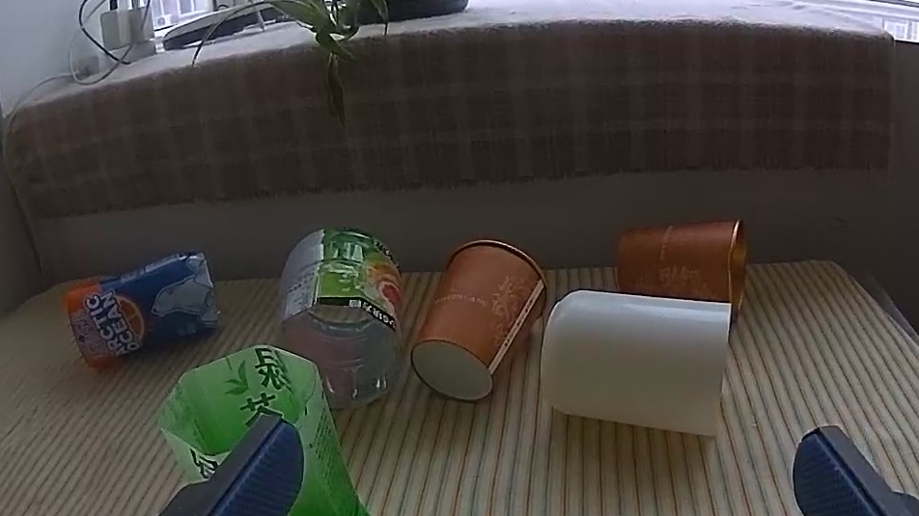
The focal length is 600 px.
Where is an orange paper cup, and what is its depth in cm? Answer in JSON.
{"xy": [480, 320], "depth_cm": 34.5}
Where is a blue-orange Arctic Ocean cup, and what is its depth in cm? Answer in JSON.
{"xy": [143, 307], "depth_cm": 37.5}
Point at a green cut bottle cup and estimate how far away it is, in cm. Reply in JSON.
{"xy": [328, 511], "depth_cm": 19.5}
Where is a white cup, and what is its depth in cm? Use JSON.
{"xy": [635, 362], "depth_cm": 29.8}
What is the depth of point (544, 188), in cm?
51.9
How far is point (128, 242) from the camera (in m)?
0.535
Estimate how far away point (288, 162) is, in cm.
50.1
